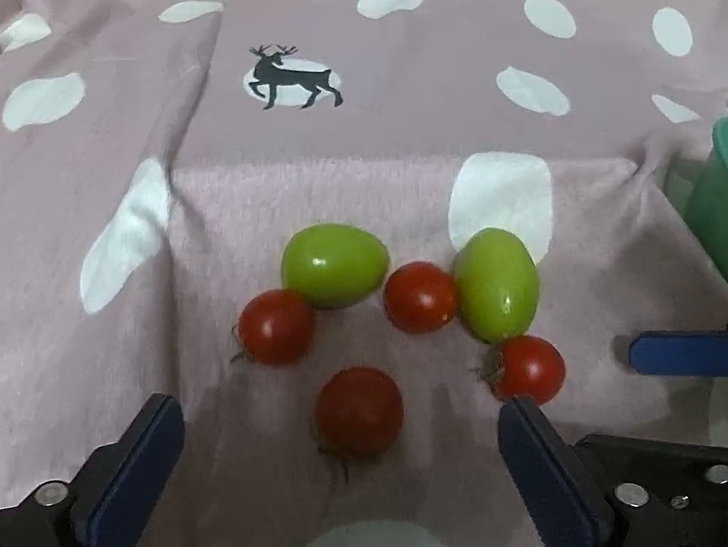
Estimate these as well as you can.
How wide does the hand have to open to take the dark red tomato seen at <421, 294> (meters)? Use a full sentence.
From the image, the width of the dark red tomato seen at <421, 294> is estimated at 0.029 m.
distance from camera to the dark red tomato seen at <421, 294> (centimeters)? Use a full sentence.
From the viewpoint of this photo, the dark red tomato seen at <421, 294> is 17.6 cm away.
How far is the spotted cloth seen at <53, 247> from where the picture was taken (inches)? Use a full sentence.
The spotted cloth seen at <53, 247> sits 7.6 in from the camera.
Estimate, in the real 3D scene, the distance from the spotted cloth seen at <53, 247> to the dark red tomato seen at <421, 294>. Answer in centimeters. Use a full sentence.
The estimated distance from the dark red tomato seen at <421, 294> to the spotted cloth seen at <53, 247> is 17.3 cm.
